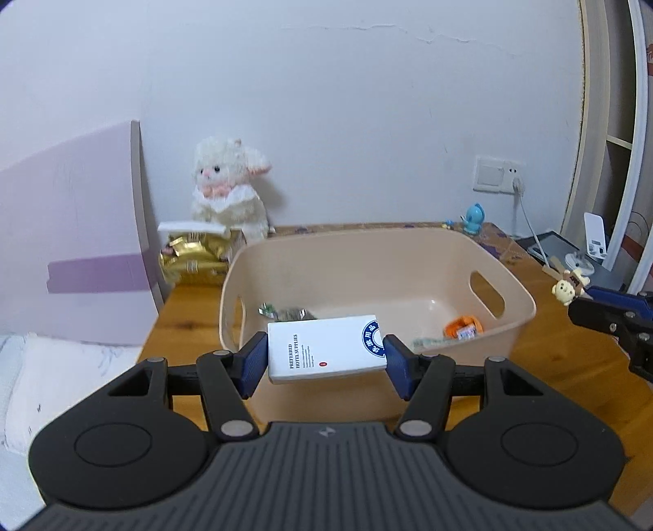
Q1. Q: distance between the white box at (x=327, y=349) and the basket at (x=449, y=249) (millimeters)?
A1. 313

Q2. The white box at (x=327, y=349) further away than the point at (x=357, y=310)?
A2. No.

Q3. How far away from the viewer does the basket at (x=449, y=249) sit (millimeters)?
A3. 398

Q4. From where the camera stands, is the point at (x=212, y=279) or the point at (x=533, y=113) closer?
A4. point at (x=212, y=279)

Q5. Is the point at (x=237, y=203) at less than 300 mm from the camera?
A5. No.

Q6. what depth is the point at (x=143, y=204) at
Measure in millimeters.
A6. 589

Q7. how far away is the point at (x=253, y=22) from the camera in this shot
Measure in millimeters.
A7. 459

